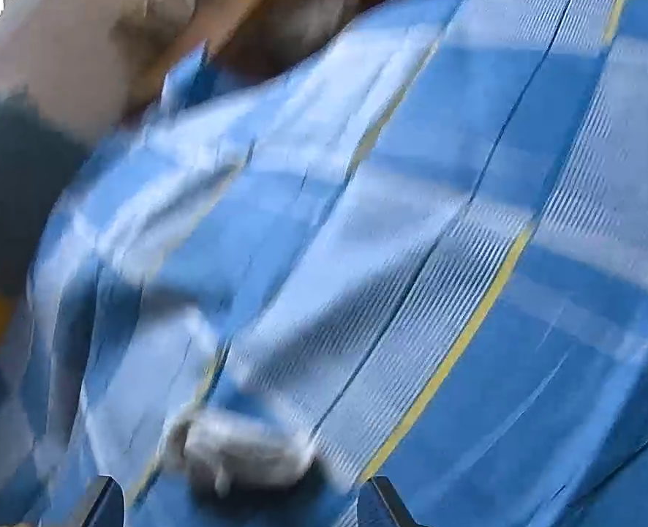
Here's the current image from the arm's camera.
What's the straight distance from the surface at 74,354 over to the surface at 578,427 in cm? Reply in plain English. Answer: It comes to 54.6 centimeters.
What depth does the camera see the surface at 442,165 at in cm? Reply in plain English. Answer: Somewhere near 29.6 centimeters.
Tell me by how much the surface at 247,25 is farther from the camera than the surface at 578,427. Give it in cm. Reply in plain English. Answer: Roughly 56.7 centimeters farther from the camera.
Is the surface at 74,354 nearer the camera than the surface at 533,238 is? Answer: No.
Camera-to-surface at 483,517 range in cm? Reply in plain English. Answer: About 16.8 centimeters.
